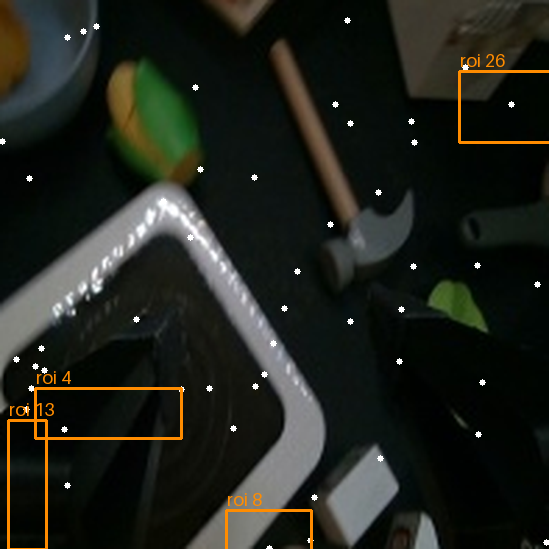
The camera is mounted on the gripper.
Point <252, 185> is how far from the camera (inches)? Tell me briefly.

12 inches from the camera.

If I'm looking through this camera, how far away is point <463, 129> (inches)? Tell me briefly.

Around 14 inches.

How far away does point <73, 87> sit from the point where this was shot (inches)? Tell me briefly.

Estimated at 10 inches.

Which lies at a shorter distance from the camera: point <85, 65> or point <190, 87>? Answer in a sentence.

Point <85, 65> is nearer the lens.

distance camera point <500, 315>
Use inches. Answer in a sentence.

The depth is 13 inches.

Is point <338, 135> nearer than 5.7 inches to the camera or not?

No.

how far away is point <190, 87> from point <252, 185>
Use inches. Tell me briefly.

Best guess: 3 inches.

